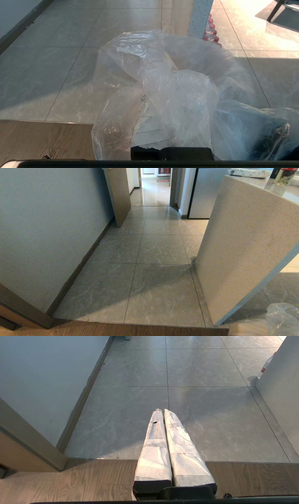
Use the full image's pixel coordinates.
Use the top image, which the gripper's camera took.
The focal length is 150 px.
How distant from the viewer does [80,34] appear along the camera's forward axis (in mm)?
1276

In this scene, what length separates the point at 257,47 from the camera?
3.712 ft

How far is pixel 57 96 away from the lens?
2.954 feet

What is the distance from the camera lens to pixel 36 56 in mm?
1126

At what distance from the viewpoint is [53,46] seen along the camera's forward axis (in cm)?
118.4

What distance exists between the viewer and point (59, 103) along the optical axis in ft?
2.85

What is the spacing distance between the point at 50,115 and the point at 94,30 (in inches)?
31.42

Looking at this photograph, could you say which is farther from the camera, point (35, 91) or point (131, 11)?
point (131, 11)

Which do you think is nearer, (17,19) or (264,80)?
(264,80)

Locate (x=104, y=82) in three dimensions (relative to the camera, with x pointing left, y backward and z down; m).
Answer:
(0.281, -0.956, -0.018)

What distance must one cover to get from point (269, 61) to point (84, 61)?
129.7cm

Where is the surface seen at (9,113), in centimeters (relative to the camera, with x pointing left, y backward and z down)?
(77.5, -83.8, 15.9)

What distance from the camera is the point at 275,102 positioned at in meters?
0.85

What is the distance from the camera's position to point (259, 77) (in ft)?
3.14

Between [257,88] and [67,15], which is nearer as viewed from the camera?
[257,88]

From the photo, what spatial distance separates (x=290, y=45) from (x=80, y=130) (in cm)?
155.7

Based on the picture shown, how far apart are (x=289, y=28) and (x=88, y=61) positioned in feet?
5.42

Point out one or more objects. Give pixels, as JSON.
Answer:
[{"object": "trash bag", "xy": [168, 93]}]
